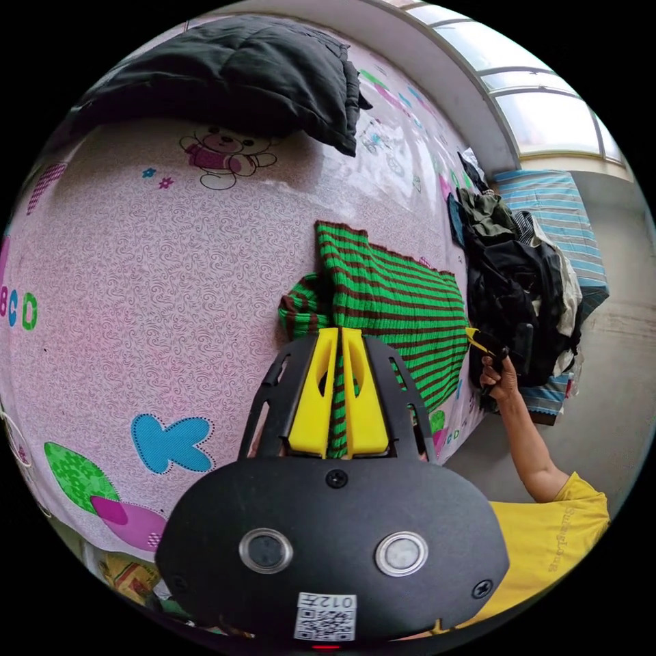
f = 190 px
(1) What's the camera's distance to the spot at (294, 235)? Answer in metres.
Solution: Around 0.225 metres.
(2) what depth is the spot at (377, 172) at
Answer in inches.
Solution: It's about 12.1 inches away.
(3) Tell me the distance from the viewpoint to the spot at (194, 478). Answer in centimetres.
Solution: 16.4 centimetres or so.
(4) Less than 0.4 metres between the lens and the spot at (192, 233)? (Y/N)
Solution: Y.
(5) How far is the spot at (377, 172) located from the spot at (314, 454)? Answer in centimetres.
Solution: approx 45.9 centimetres
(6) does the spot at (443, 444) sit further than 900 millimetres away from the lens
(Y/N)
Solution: N.
